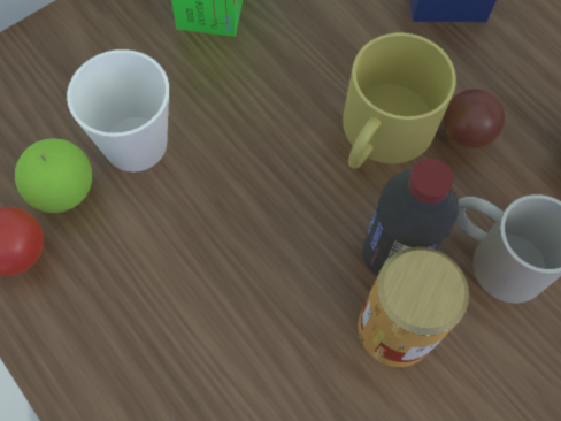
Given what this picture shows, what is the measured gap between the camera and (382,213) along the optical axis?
557mm

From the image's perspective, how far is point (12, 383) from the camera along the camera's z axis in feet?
4.009

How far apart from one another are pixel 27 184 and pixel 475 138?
1.330 feet

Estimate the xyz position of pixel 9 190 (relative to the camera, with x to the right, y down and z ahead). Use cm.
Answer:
(-25.7, -1.9, 67.5)

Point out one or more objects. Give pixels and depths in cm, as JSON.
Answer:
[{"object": "ball", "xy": [474, 119], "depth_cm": 65.8}, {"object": "can", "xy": [412, 306], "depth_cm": 51.4}, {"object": "cup", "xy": [123, 106], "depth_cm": 68.8}]

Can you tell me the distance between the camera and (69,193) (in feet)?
2.058

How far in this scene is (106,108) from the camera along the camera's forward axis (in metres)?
0.676

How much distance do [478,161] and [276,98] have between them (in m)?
0.208

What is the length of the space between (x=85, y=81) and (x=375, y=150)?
273 mm

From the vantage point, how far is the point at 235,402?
60.4 cm

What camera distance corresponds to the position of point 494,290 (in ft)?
2.082

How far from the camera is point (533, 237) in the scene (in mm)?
653

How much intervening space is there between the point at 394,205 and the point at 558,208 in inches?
5.93

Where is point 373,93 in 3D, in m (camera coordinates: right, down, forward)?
(0.093, -0.117, 0.722)

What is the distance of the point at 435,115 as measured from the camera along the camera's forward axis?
628 millimetres
